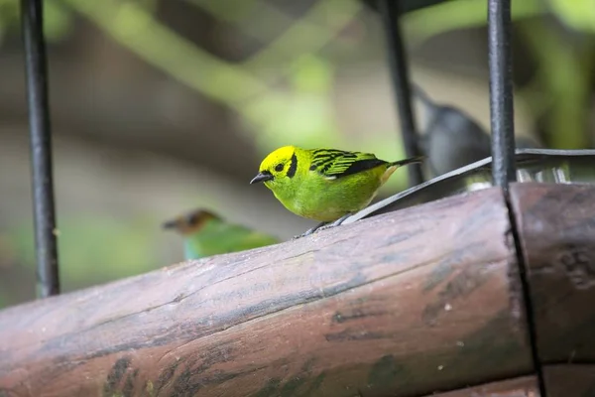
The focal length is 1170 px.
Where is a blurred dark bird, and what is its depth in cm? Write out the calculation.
Position in the image: (453, 136)
Edges: (423, 123), (539, 146)
Size in the image = sqrt((539 - 423)**2 + (146 - 123)**2) = 118 px
Physical size ~ 10.0 cm
Distance from the camera = focal length * physical size / size in the image = 1170 * 10.0 / 118 = 99.2 cm
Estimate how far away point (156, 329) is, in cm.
68.1
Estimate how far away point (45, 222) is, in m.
0.808
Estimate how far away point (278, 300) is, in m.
0.629
